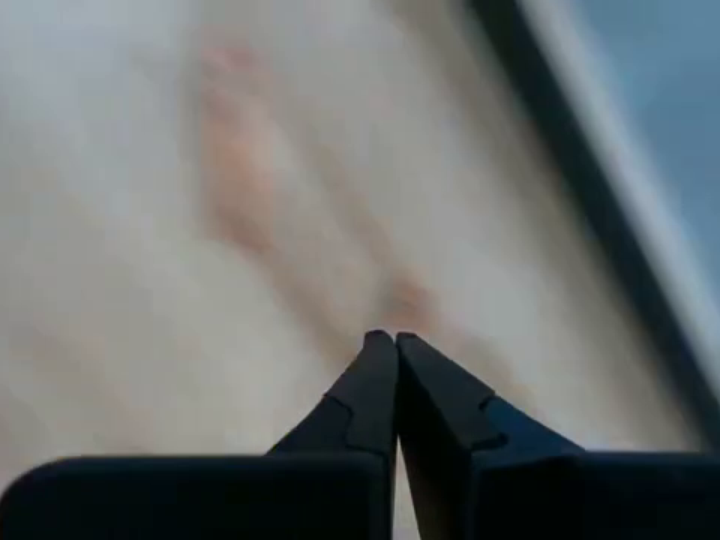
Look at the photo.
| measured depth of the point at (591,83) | 0.22 m |
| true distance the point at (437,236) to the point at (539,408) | 0.11 m |
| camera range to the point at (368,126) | 0.22 m |
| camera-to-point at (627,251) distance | 0.24 m |
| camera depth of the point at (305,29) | 0.21 m |
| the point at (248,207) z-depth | 0.22 m |
